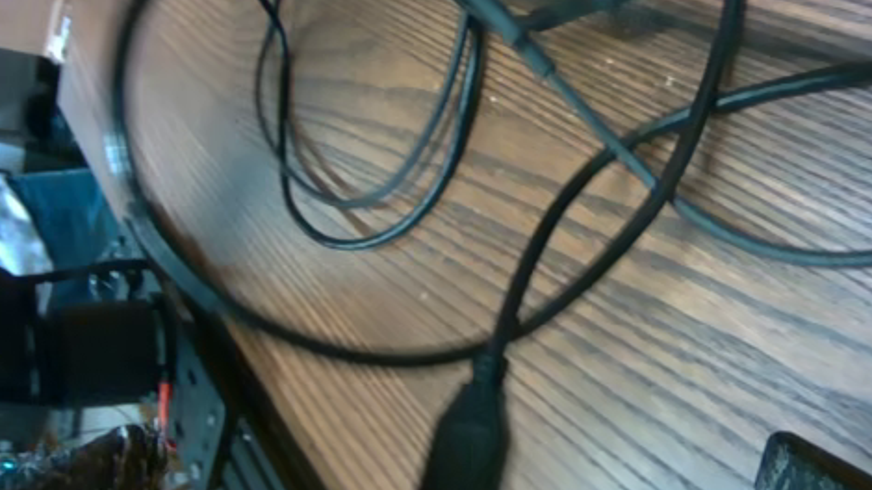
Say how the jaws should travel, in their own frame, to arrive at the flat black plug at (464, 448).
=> Left by 0.1in, down by 3.8in, forward by 4.1in
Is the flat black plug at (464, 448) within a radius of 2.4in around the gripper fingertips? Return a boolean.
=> False
